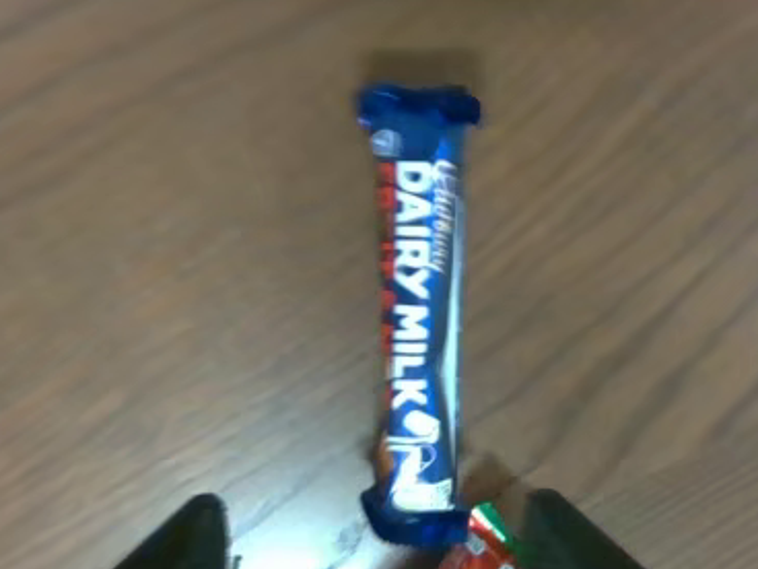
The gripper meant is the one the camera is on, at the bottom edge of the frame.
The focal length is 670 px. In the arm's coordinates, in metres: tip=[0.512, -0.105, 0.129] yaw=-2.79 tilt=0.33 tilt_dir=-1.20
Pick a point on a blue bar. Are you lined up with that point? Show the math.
Blue bar: at (417, 314)
Spot straight below the gripper: (370, 364)
Error right in the image ≈ 0.015 m
Error up in the image ≈ 0.020 m
Image right, in the arm's axes = (cos(yaw), sin(yaw)) = (cos(-2.79), sin(-2.79)) = (-0.939, -0.344)
Image up, in the arm's axes = (-sin(yaw), cos(yaw)) = (0.344, -0.939)
Move = error right × image right + error up × image up = 0.015 × (-0.939, -0.344) + 0.020 × (0.344, -0.939) = (-0.007, -0.024) m
New position = tip + move = (0.512, -0.105) + (-0.007, -0.024) = (0.505, -0.129) m
Length of the move = √((-0.007)² + (-0.024)²) = 0.025 m
Lined up (within 0.02 m)? 0.025 ≥ 0.02, so no
